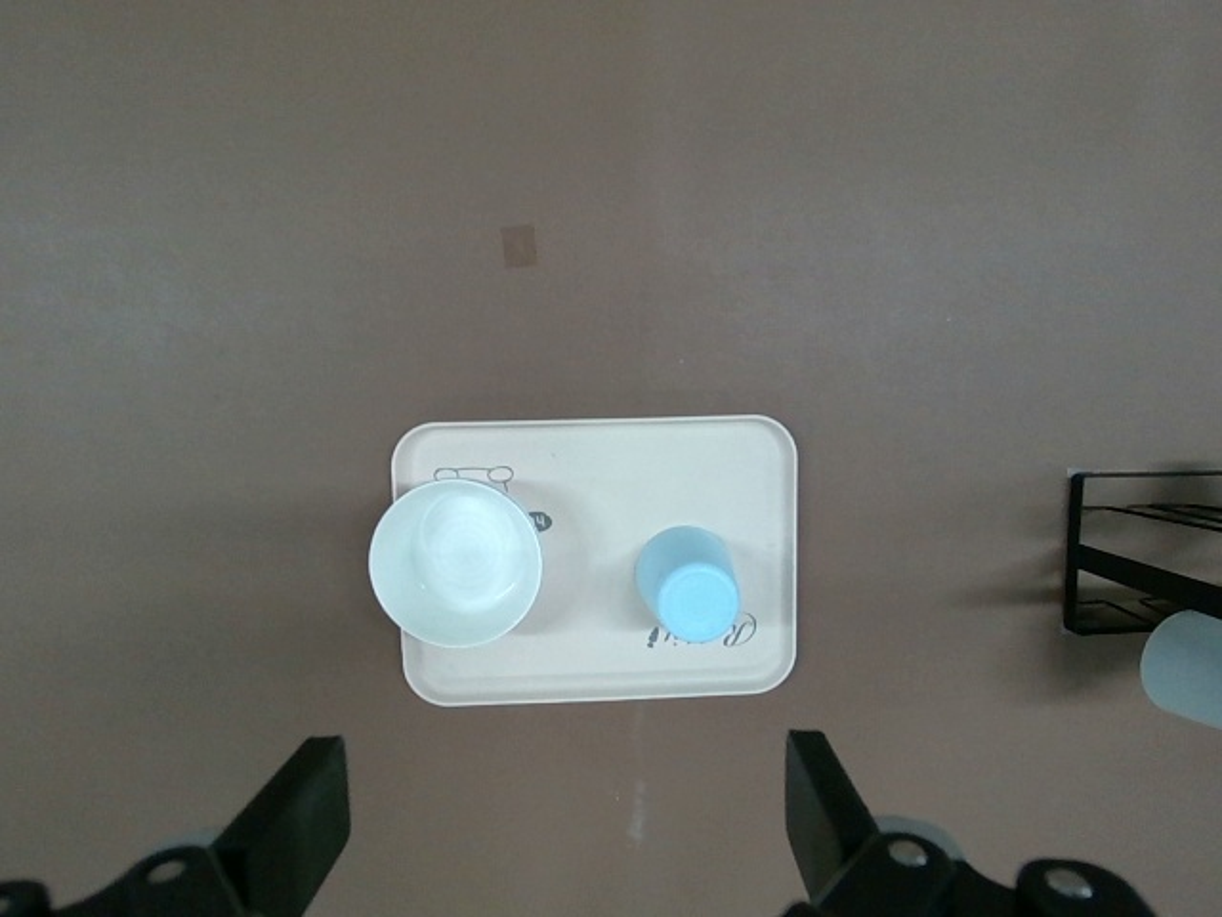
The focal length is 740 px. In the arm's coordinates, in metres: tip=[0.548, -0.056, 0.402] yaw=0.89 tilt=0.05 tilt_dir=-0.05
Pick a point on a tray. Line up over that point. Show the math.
Tray: at (600, 486)
Spot straight below the gripper: (588, 480)
Error right in the picture ≈ 0.009 m
Error up in the picture ≈ -0.005 m
Picture right, in the arm's axes = (cos(yaw), sin(yaw)) = (cos(0.89), sin(0.89)) = (0.629, 0.777)
Picture up, in the arm's axes = (-sin(yaw), cos(yaw)) = (-0.777, 0.629)
Move = error right · picture right + error up · picture up = 0.009 · (0.629, 0.777) + (-0.005) · (-0.777, 0.629) = (0.010, 0.004) m
Target = tip + move = (0.548, -0.056) + (0.010, 0.004) = (0.558, -0.052) m
Length of the move = √(0.010² + 0.004²) = 0.011 m
Lined up before the move (within 0.02 m)? 0.011 < 0.02, so yes
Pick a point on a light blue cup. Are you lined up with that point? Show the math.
Light blue cup: at (684, 572)
Spot straight below the gripper: (588, 480)
Error right in the picture ≈ 0.063 m
Error up in the picture ≈ -0.049 m
Picture right, in the arm's axes = (cos(yaw), sin(yaw)) = (cos(0.89), sin(0.89)) = (0.629, 0.777)
Picture up, in the arm's axes = (-sin(yaw), cos(yaw)) = (-0.777, 0.629)
Move = error right · picture right + error up · picture up = 0.063 · (0.629, 0.777) + (-0.049) · (-0.777, 0.629) = (0.078, 0.018) m
Target = tip + move = (0.548, -0.056) + (0.078, 0.018) = (0.626, -0.038) m
Length of the move = √(0.078² + 0.018²) = 0.080 m
Lined up (within 0.02 m)? 0.080 ≥ 0.02, so no
